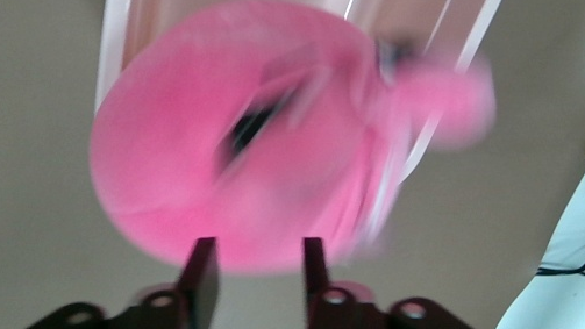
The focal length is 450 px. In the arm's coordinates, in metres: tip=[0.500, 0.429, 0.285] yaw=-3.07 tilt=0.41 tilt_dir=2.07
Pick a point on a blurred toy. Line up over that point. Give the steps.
Blurred toy: pixel (251, 142)
Going straight down, the gripper lands at: (257, 248)
Error right in the image: about 0.003 m
Error up in the image: about 0.025 m
Image right, in the arm's axes = (cos(yaw), sin(yaw)) = (cos(-3.07), sin(-3.07)) = (-0.997, -0.072)
Image up, in the arm's axes = (-sin(yaw), cos(yaw)) = (0.072, -0.997)
Move = error right * image right + error up * image up = 0.003 * (-0.997, -0.072) + 0.025 * (0.072, -0.997) = (-0.001, -0.025) m
Goal = tip + move = (0.500, 0.429) + (-0.001, -0.025) = (0.499, 0.404) m
Distance to move = sqrt((-0.001)^2 + (-0.025)^2) = 0.025 m
Lined up before the move (within 0.02 m)? 0.025 >= 0.02, so no
